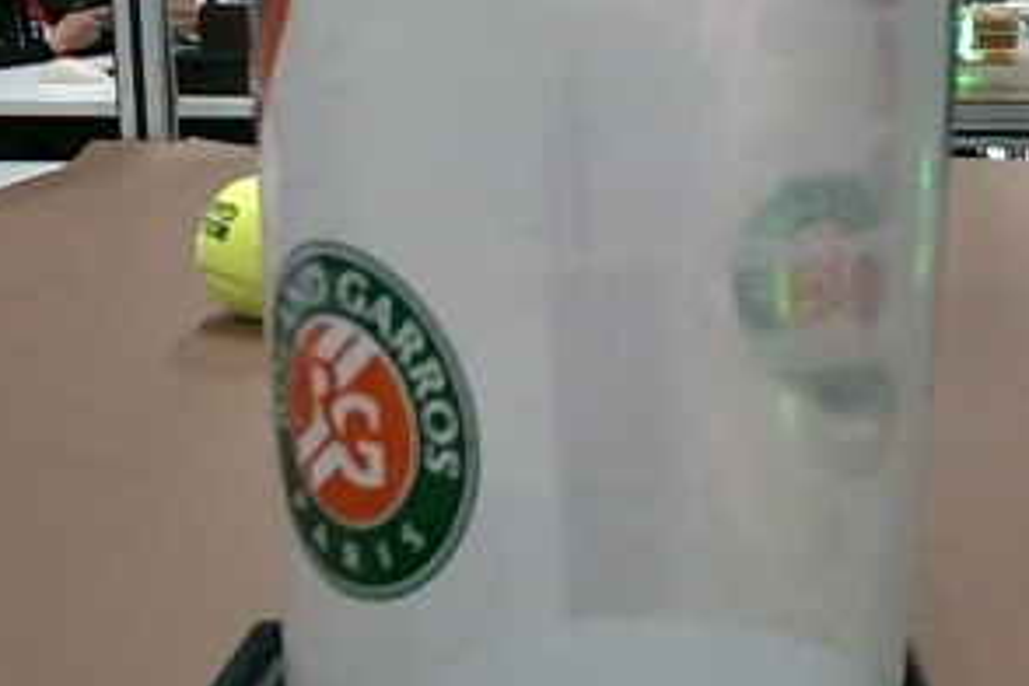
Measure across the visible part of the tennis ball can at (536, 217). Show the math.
Actual size ≈ 5.7 cm
Edges: (264, 217), (939, 217)
Size in the image = 939 - 264 = 675 px
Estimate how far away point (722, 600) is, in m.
0.109
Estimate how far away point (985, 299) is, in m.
0.678
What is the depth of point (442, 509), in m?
0.110
